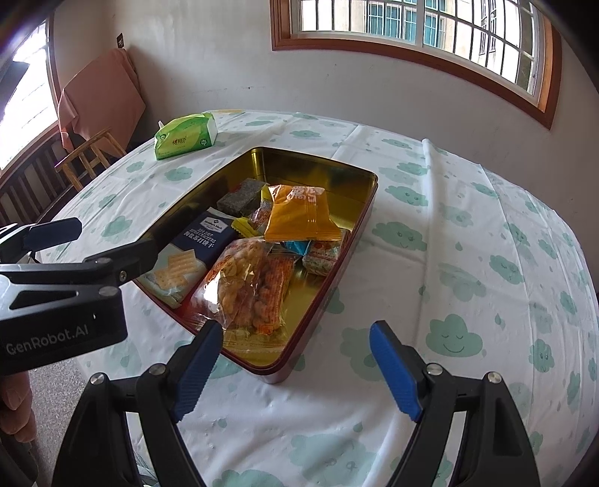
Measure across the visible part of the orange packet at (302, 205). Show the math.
Real size ≈ 5.0 cm
Edge pixels: (302, 185), (302, 241)
Size in pixels = 241 - 185 = 56 px
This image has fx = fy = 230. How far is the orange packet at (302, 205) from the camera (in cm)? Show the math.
Depth = focal length × real size / size in pixels = 230 × 5.0 / 56 = 20.5 cm
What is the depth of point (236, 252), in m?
0.188
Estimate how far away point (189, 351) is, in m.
0.081
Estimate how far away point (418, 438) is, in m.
0.042
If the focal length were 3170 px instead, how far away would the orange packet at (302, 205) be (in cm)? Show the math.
Depth = focal length × real size / size in pixels = 3170 × 5.0 / 56 = 283.0 cm
